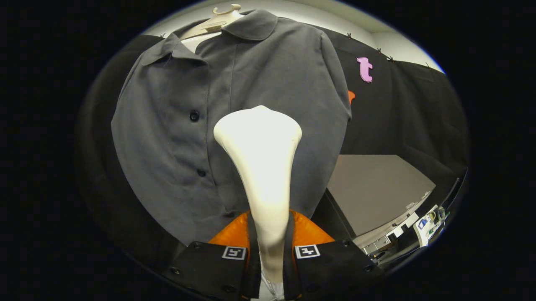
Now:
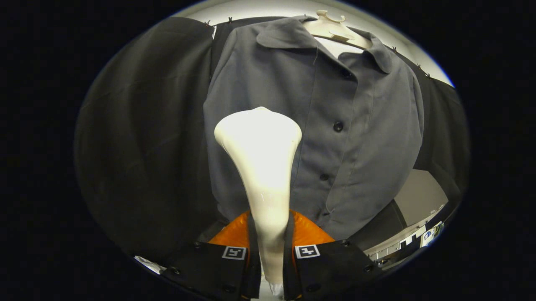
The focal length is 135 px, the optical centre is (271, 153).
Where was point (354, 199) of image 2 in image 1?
hidden
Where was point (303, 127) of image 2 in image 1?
[168, 122]
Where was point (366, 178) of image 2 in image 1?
hidden
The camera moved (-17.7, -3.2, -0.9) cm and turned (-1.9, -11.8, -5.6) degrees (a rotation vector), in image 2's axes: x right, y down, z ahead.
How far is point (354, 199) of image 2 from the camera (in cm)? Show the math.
Match in image 1: hidden, so can't triangulate
Depth by eye ≈ 23.9 cm
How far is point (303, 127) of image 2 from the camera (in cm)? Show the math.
Match in image 1: (168, 122)
Lens distortion: too large to triangulate
Depth by eye ≈ 20.7 cm
